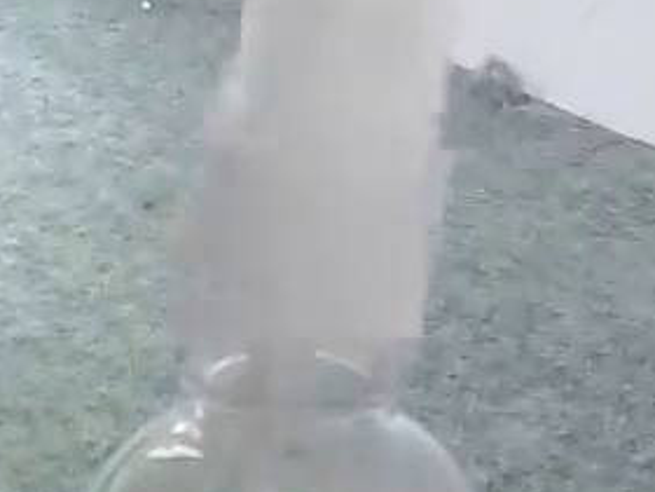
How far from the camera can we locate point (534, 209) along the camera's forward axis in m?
0.43

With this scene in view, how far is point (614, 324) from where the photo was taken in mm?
360

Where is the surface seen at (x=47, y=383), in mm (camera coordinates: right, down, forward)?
(-82, 40, 307)

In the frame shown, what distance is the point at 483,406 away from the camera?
31.8cm

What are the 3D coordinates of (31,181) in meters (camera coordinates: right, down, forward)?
(-0.109, -0.023, 0.395)

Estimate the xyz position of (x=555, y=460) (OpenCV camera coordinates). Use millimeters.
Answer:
(66, 62, 299)

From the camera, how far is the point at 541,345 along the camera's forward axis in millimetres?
347

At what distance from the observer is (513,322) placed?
35.8cm

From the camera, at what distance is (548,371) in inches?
13.15

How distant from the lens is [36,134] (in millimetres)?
423

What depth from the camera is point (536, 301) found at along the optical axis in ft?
1.22

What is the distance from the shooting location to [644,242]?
41.0 cm
